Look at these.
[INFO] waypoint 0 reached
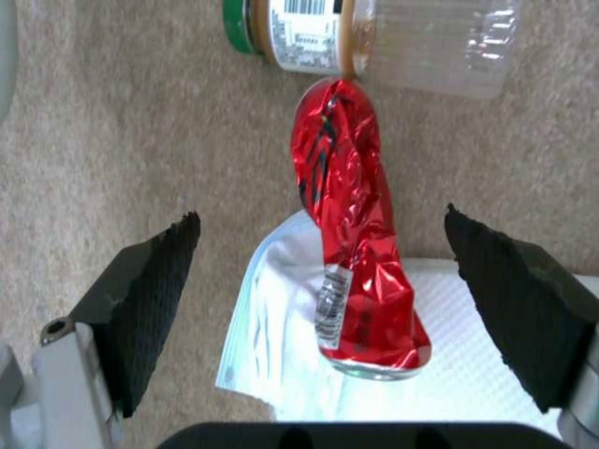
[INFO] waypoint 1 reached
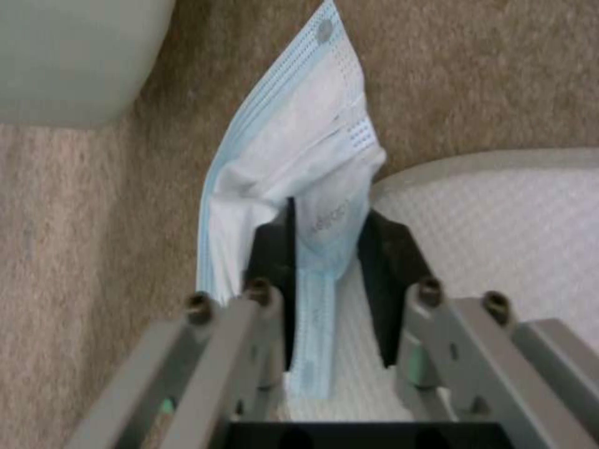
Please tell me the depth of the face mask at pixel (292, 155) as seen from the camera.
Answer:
It's 14.4 centimetres away.
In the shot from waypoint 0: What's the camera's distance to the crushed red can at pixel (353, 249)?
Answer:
About 15.5 centimetres from the camera.
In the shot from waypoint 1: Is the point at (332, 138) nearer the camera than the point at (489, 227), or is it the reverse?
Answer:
The point at (489, 227) is closest.
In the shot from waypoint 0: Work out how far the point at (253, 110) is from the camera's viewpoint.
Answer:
Approximately 24.3 centimetres.
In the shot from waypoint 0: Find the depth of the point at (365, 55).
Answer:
That's 17.5 centimetres.
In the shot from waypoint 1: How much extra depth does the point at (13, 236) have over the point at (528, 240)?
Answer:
Roughly 21.7 centimetres farther from the camera.
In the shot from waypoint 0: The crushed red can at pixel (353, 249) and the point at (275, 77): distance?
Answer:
It's about 13.2 centimetres.
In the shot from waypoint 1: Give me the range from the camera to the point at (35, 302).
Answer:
Roughly 29.3 centimetres.
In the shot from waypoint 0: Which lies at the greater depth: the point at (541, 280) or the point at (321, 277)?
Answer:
The point at (321, 277), it's more distant.
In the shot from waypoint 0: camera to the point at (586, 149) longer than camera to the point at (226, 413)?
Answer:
No.
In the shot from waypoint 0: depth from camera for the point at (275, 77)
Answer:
That's 23.4 centimetres.
